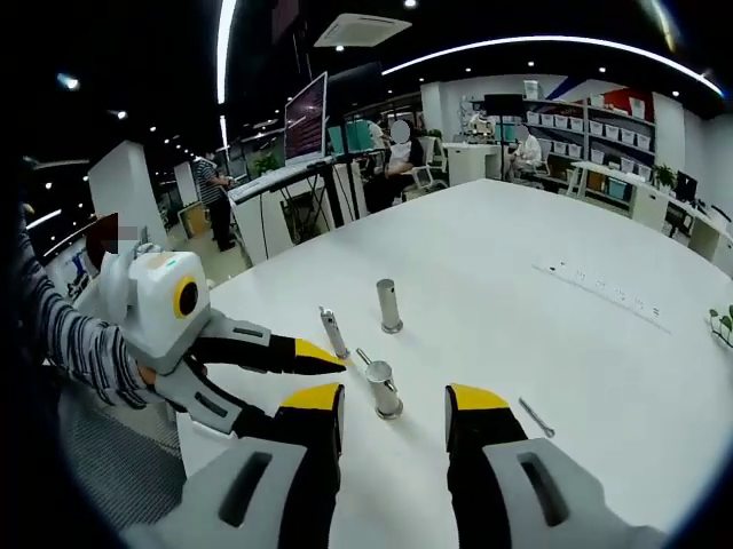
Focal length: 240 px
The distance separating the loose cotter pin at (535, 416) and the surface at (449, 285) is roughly 22.5 cm.
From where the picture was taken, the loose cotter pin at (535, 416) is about 16.2 cm away.
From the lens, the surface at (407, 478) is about 14.3 cm away.
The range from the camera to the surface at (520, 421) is 16.4 cm.
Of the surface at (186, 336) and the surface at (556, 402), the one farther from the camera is the surface at (556, 402).
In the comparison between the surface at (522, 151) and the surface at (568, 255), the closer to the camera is the surface at (568, 255).
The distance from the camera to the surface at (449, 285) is 35.0 cm.
